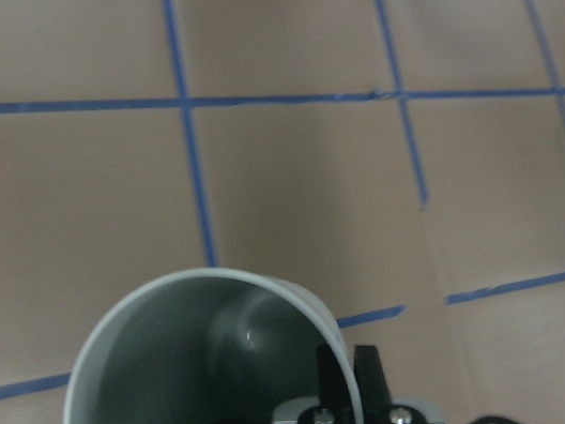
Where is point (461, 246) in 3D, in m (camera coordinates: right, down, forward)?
(0.201, 0.039, 0.548)

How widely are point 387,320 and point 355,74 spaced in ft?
0.890

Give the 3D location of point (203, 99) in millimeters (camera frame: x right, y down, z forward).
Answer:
(-78, -112, 496)

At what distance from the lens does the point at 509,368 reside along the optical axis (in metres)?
0.536

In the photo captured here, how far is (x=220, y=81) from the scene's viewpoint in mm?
504

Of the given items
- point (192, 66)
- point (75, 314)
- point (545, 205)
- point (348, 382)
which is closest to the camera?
point (348, 382)

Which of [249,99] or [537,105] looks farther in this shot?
[537,105]

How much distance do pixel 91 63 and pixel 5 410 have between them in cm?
30.5

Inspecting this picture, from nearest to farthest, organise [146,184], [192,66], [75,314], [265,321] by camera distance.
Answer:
[265,321] → [75,314] → [146,184] → [192,66]

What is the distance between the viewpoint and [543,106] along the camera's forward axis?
0.624 meters

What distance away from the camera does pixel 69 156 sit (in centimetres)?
45.1

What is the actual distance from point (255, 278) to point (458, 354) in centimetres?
43.8

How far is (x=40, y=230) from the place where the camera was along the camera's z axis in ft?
1.425

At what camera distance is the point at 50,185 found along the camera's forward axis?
0.443 meters

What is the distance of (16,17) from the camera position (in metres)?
0.460

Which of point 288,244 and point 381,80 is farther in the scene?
point 381,80

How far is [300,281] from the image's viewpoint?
1.602ft

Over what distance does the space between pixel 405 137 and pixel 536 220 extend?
195 mm

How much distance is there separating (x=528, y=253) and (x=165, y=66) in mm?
454

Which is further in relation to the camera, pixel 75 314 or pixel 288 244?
pixel 288 244

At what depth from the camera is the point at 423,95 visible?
1.882 ft

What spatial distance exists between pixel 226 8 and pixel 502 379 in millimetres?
496

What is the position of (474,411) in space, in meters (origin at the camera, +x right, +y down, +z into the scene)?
(0.201, 0.209, 0.515)
